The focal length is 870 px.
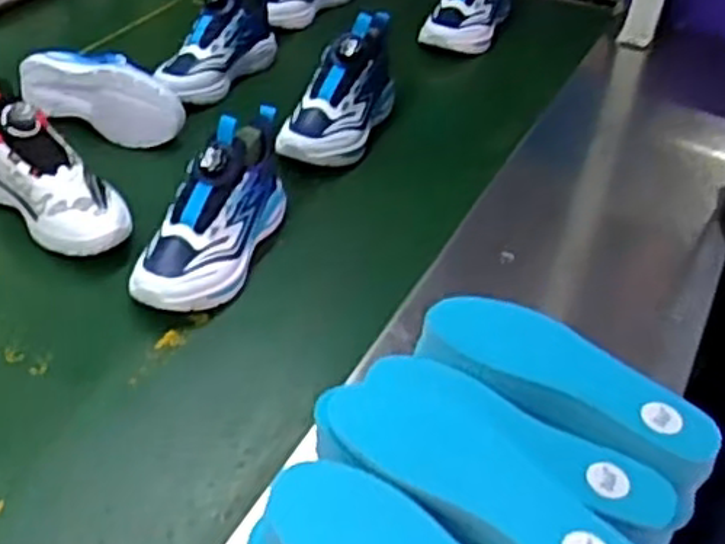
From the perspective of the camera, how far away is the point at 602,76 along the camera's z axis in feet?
4.132

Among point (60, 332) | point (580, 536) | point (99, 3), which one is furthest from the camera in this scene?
point (99, 3)

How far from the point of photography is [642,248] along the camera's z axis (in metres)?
1.386

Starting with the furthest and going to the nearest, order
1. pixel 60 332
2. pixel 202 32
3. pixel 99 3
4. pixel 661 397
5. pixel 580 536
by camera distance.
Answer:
pixel 99 3, pixel 202 32, pixel 60 332, pixel 661 397, pixel 580 536

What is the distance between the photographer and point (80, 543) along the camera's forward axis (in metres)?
0.615

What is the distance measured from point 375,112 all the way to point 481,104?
179mm

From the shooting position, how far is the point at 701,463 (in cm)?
63.0

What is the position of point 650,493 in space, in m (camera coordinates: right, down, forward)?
(0.181, 0.142, 0.604)

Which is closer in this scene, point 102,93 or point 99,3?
point 102,93

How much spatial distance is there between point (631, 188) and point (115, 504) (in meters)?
0.981

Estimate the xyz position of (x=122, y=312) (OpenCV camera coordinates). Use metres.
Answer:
(-0.221, 0.037, 0.777)

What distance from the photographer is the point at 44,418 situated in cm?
68.8

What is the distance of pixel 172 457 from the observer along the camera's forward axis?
0.675 meters

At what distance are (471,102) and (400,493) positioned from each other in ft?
2.426

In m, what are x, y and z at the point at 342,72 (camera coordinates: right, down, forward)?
(-0.026, -0.224, 0.974)

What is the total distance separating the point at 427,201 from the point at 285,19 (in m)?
0.447

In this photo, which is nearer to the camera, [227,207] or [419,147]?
[227,207]

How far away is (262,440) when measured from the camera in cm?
69.1

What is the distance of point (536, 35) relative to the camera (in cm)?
131.3

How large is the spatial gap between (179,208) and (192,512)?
0.942 feet

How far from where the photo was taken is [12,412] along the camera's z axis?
686 millimetres

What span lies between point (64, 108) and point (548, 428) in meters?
0.681
